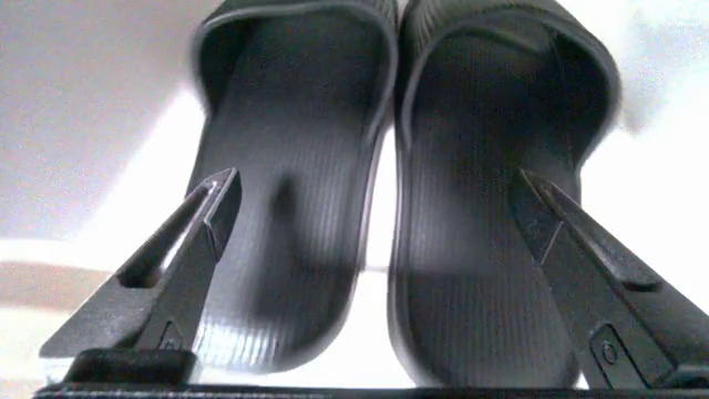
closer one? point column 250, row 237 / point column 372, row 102 point column 250, row 237
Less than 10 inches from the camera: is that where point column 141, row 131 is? yes
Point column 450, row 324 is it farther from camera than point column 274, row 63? no
